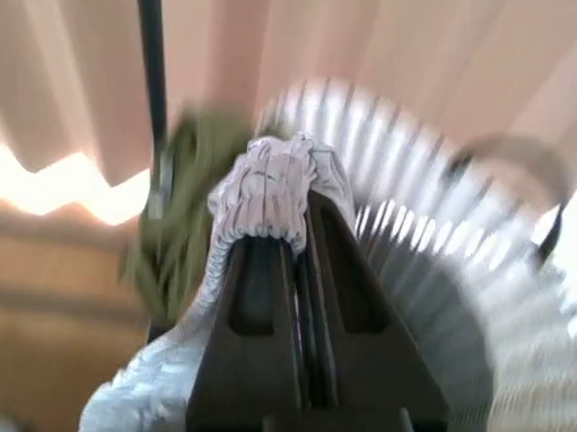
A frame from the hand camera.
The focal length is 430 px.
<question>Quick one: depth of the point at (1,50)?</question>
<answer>Its depth is about 63.7 cm.</answer>
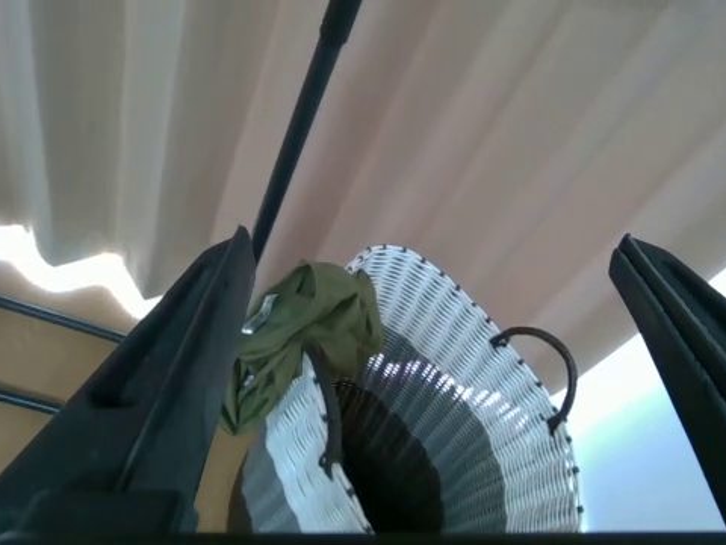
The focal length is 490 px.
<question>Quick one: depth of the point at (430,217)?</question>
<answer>Its depth is about 93.5 cm.</answer>
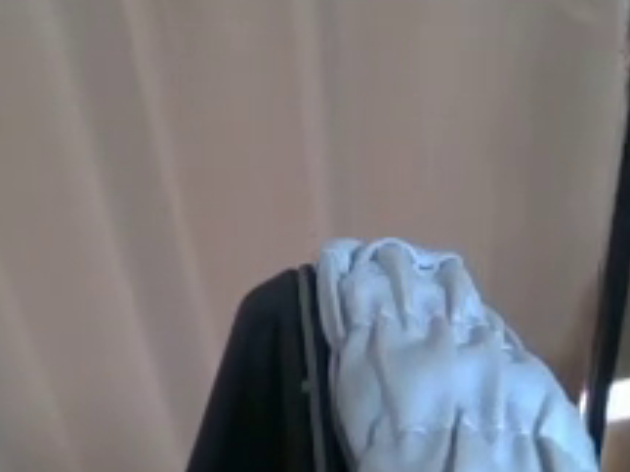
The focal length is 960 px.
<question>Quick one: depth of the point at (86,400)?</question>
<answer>Its depth is about 83.1 cm.</answer>
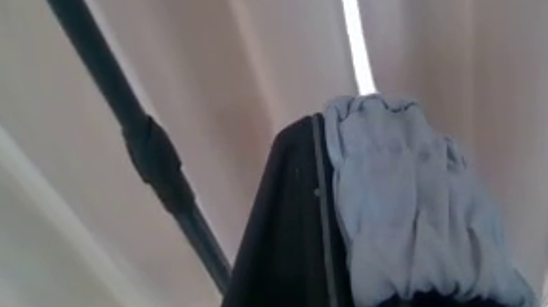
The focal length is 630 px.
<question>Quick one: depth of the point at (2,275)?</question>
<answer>Its depth is about 98.9 cm.</answer>
